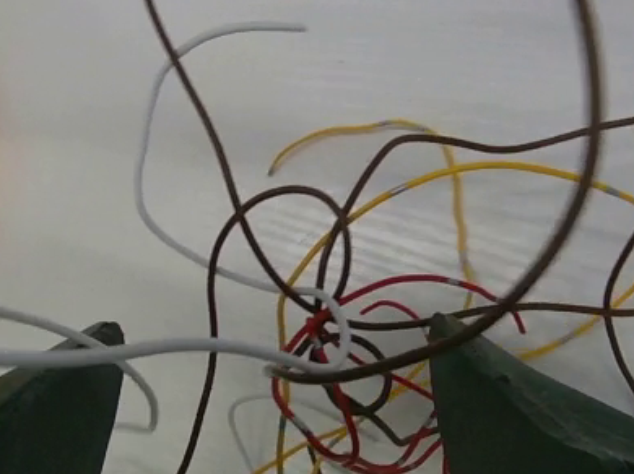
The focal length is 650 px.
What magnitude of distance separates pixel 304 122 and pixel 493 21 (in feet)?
0.23

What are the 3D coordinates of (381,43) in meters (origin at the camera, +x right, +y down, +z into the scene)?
(0.022, -0.067, 0.223)

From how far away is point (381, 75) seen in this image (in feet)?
0.72

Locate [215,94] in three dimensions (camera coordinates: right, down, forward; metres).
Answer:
(-0.040, -0.055, 0.250)

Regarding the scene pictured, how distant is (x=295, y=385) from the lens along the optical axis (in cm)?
21.7

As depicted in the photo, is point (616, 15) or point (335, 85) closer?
point (616, 15)

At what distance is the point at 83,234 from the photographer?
0.27 meters

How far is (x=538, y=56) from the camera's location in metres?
0.20

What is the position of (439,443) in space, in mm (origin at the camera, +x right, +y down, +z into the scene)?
(37, 63, 193)

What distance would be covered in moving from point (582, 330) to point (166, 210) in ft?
0.51

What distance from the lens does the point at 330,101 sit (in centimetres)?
22.8

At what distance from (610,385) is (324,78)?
0.14 m

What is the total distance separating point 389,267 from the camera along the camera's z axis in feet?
0.69

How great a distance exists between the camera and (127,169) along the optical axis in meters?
0.26

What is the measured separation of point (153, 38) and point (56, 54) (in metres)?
0.06

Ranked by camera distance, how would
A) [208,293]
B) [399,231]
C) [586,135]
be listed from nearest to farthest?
[586,135] → [399,231] → [208,293]

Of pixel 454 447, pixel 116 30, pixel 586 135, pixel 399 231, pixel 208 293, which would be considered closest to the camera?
pixel 454 447

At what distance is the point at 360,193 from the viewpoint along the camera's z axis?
0.713ft

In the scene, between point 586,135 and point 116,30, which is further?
point 116,30

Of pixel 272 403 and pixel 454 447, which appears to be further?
pixel 272 403

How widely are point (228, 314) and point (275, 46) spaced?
10.1 centimetres

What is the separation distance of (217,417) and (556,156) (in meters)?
0.14

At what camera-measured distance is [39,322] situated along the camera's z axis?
25.6cm
